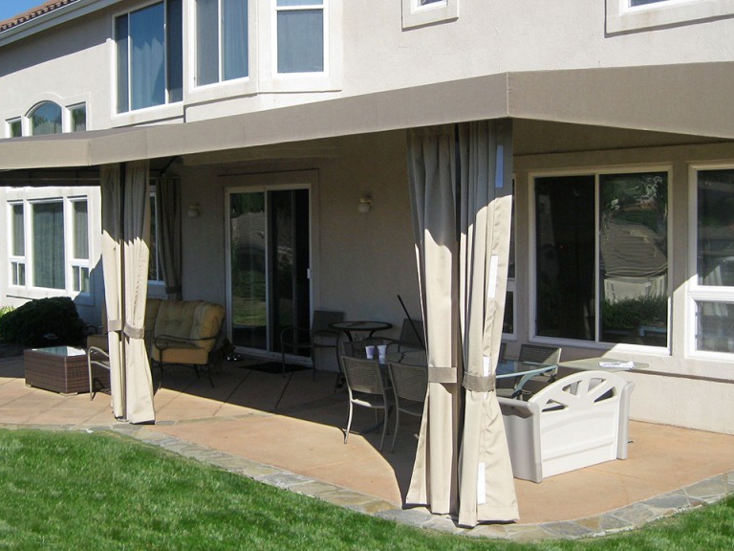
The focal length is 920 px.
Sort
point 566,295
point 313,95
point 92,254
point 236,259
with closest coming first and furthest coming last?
point 566,295, point 313,95, point 236,259, point 92,254

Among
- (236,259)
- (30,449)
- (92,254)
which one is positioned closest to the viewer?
(30,449)

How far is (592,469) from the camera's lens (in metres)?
7.28

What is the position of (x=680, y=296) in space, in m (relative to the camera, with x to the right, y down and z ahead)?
(2.89, 0.19, 8.48)

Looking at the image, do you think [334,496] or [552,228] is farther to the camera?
[552,228]

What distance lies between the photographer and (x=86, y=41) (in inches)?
611

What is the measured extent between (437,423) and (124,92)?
10.5 m

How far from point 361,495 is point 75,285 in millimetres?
11318

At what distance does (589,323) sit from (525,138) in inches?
77.8

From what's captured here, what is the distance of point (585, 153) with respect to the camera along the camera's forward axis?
29.5 feet

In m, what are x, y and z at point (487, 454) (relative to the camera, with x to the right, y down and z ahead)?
(0.79, 1.17, 5.99)

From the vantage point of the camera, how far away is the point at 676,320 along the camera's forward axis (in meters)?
8.50

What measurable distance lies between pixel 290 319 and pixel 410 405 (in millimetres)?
4221

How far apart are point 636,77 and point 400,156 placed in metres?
4.94

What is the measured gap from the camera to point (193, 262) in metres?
14.1

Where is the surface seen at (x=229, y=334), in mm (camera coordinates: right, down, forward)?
(-2046, 877, 13683)

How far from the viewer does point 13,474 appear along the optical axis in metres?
6.99

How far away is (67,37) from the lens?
16024 mm

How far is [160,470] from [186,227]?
755cm

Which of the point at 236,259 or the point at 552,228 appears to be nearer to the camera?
the point at 552,228

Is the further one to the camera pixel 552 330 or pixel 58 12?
pixel 58 12

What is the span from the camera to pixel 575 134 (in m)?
9.01

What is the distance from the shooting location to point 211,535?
5.65 m
